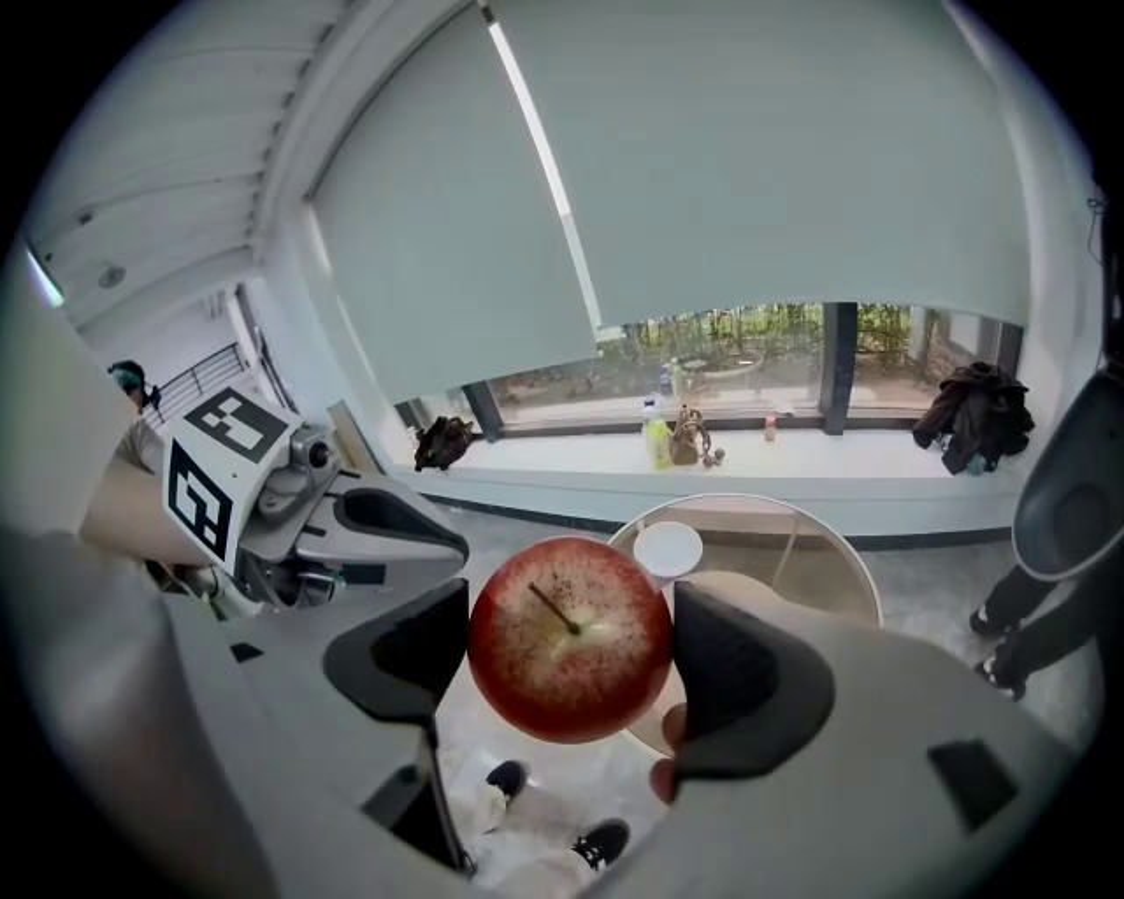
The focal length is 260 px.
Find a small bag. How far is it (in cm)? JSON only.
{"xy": [446, 441], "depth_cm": 152.8}
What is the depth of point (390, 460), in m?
1.958
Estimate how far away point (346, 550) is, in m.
0.134
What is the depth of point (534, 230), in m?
0.789
